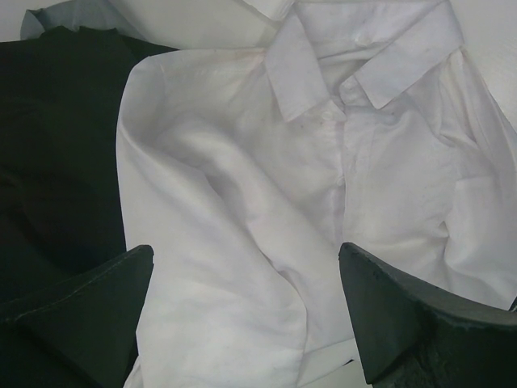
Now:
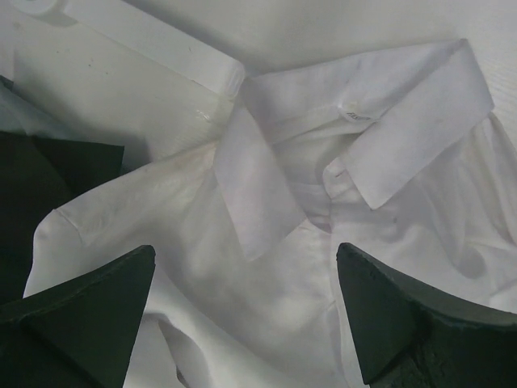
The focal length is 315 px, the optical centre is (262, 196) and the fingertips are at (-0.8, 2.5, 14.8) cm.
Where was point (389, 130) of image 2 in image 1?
[391, 56]
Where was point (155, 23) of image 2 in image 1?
out of view
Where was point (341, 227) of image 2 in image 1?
[353, 116]
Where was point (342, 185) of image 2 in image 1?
[354, 95]
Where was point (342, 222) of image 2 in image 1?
[354, 113]
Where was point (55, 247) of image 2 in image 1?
[147, 81]
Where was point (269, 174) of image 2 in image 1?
[309, 63]
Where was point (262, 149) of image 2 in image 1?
[305, 45]
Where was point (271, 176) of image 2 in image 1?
[310, 64]
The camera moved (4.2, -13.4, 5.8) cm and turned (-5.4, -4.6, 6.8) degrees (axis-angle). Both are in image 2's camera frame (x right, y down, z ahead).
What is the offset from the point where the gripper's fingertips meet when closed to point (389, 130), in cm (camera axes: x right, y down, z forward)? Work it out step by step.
Same point in image 1: (391, 56)
Lens distortion: small
With the camera's turn undone = (391, 56) rotated by (5.4, 4.6, -6.8) degrees = (408, -5)
Parallax in y = -5 - 130 = -135 px
Pixels from centre = -5 - 196 = -201 px
Depth = (focal length * move down - pixels from centre * move ahead) / parallax = (315 * (-13.4) - (-201) * 5.8) / (-135) = (-4221 - (-1165.8)) / (-135) = -3055.2 / (-135) = 22.6 cm
Right of the camera = (x - centre x) * depth / focal length = (389 - 262) * 22.6 / 315 = 9.1 cm
Down from the camera = (y - centre y) * depth / focal length = (130 - 196) * 22.6 / 315 = -4.7 cm
Offset = (right, down, depth) - fingertips = (9.1, -4.7, 22.6) - (-0.8, 2.5, 14.8) = (9.9, -7.2, 7.8) cm
Would the fingertips close on that exact spot? no
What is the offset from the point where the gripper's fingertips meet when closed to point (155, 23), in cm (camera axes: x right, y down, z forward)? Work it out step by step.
Same point in image 1: out of view, so can't triangulate
Estimated depth ~ 22.9 cm
Right of the camera ~ -7.9 cm
Down from the camera ~ -12.8 cm
Offset = (right, down, depth) - fingertips = (-7.9, -12.8, 22.9) - (-0.8, 2.5, 14.8) = (-7.1, -15.3, 8.1) cm
Would the fingertips close on that exact spot? no
